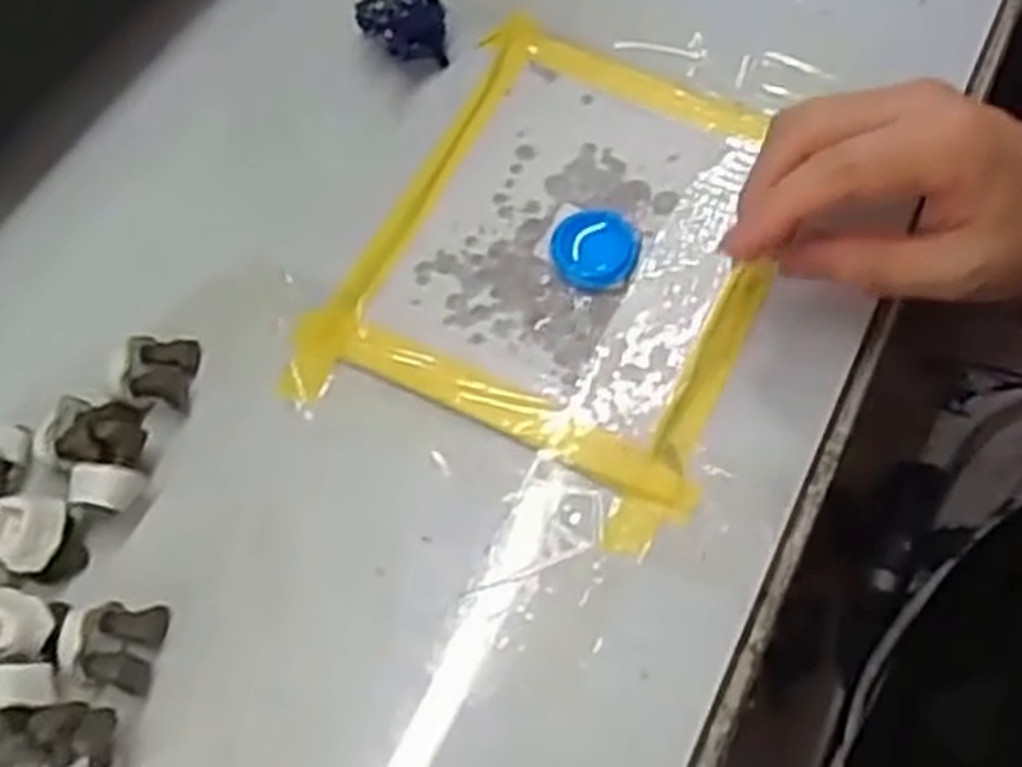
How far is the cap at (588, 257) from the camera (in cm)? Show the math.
Endpoints: (548, 252), (640, 252)
Real size ≈ 3.2 cm
Size in pixels = 640 - 548 = 92 px
Focal length ≈ 1140 px
Distance from the camera = focal length · real size / size in pixels = 1140 · 3.2 / 92 = 39.7 cm
